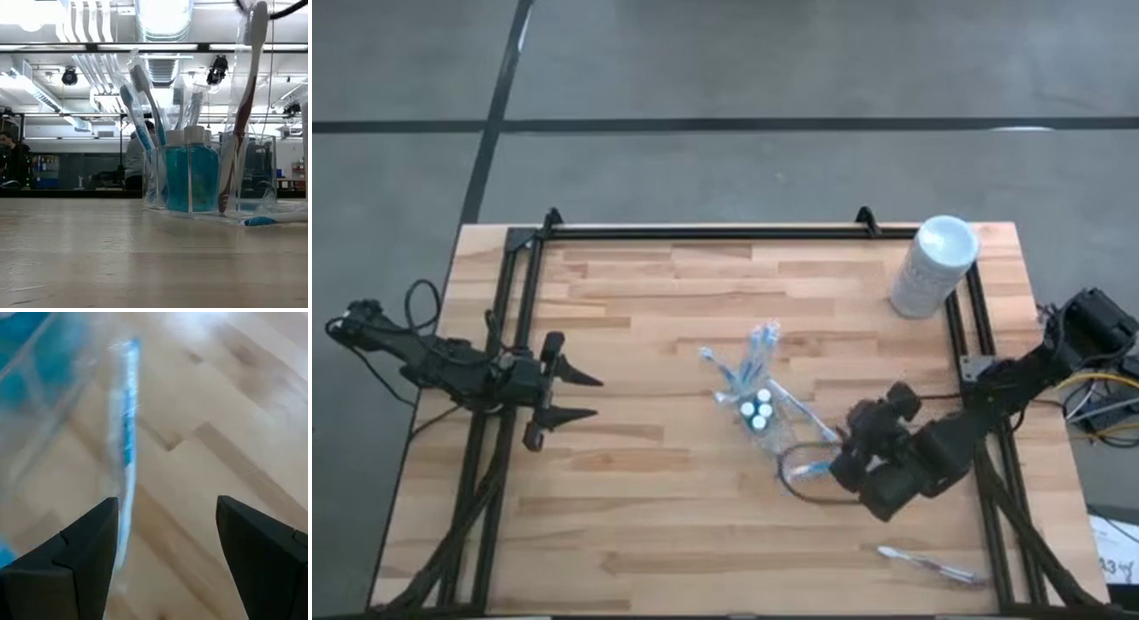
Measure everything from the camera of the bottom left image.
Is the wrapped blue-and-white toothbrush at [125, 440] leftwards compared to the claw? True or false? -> True
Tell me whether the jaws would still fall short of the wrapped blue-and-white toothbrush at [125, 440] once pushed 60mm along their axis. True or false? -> True
